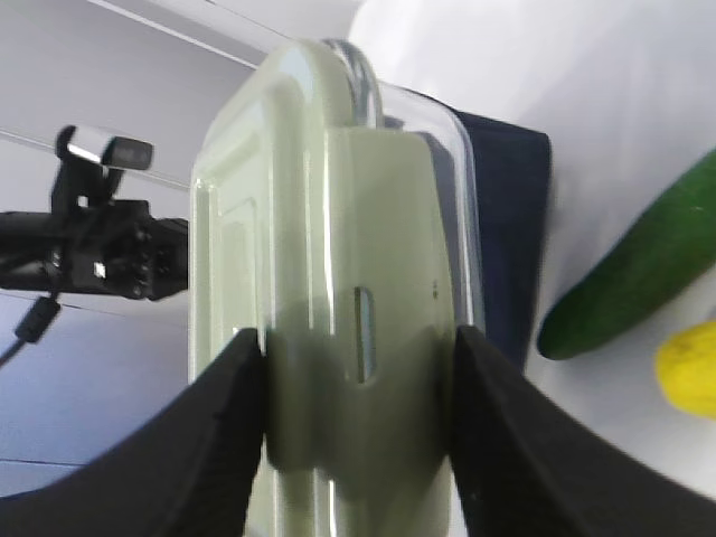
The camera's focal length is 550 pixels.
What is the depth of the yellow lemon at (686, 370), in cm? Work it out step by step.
Physical size ≈ 3.9 cm
Endpoints: (686, 330), (686, 411)
Size in pixels = 411 - 330 = 81 px
Depth = focal length × physical size / size in pixels = 550 × 3.9 / 81 = 26.5 cm
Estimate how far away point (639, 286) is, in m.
0.31
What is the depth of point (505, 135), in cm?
40.2
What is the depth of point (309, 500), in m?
0.10
